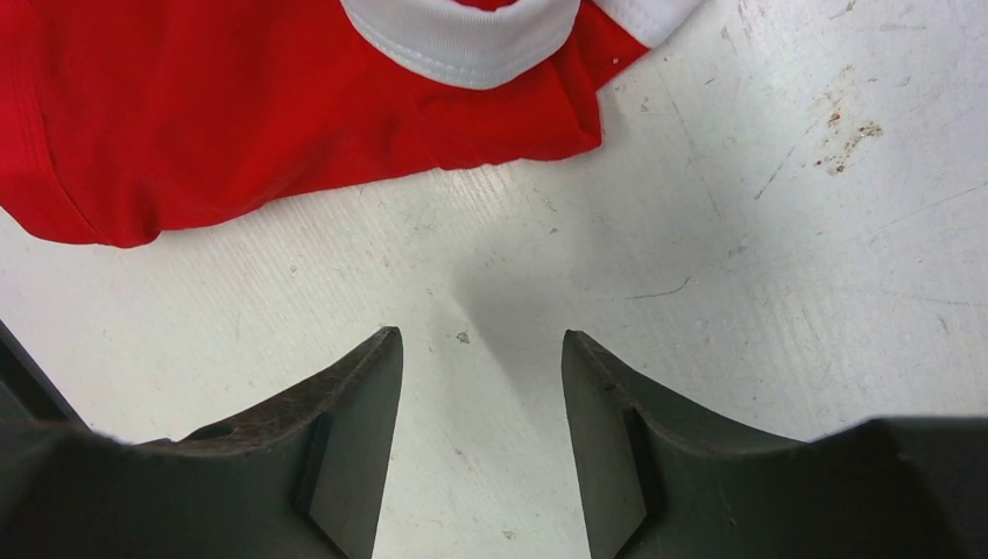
* **the red fabric @ 190,110 side relative to gripper (left/right):** left
* **the red fabric @ 190,110 along-axis offset from fingertips:** 4.4 cm
